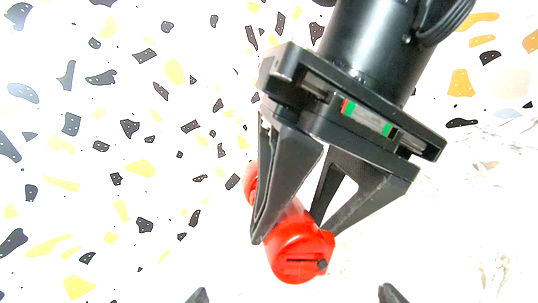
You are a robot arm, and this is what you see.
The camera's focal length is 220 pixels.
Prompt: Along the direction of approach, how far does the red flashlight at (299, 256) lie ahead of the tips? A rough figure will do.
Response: 1 inch

